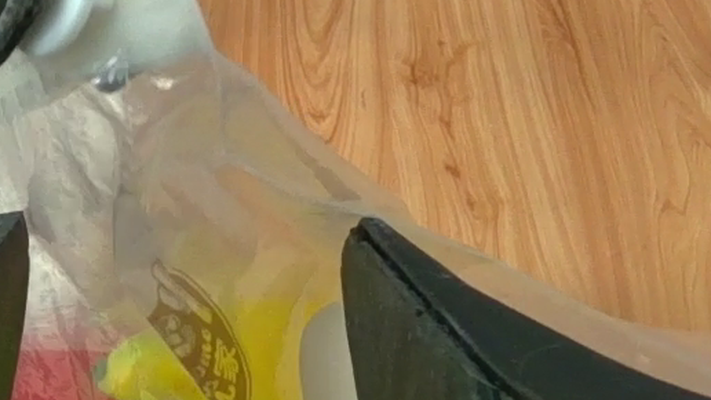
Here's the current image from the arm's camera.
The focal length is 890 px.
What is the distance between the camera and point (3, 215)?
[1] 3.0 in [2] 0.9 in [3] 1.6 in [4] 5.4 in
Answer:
4
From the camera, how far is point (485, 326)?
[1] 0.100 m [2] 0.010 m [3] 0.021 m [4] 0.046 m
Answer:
1
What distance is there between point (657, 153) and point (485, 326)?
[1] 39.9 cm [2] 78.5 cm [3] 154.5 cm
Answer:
1
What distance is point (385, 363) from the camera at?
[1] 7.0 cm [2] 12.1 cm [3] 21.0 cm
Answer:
2
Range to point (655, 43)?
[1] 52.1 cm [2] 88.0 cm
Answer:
1
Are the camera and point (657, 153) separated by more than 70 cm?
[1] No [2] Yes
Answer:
1
